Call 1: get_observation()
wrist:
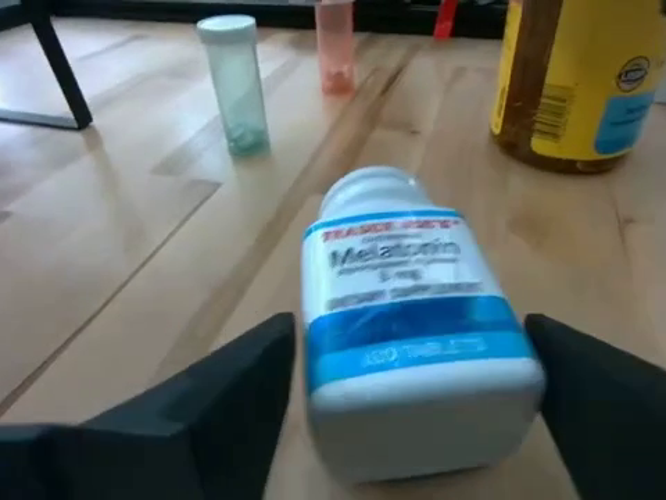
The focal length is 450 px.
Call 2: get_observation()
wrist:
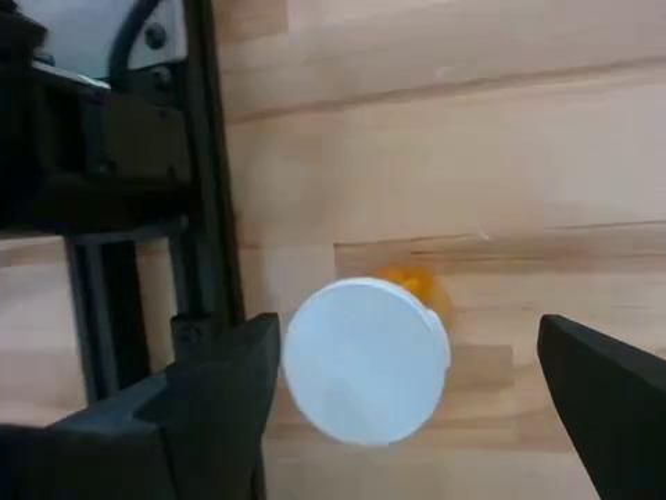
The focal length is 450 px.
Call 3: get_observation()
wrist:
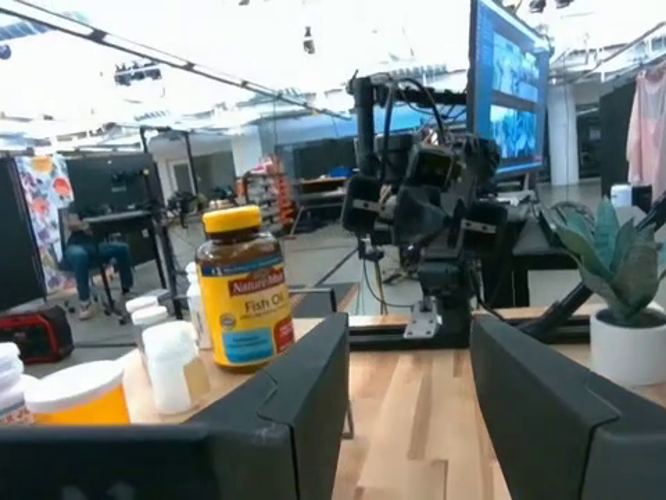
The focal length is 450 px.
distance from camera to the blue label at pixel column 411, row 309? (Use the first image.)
About 3.8 in.
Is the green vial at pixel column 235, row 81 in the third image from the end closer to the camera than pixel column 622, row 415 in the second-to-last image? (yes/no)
No.
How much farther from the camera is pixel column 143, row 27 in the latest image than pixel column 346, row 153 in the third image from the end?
152.1 in.
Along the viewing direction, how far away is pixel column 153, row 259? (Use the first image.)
About 7.0 in.
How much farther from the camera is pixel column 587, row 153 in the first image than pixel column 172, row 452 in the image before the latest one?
5.3 in.
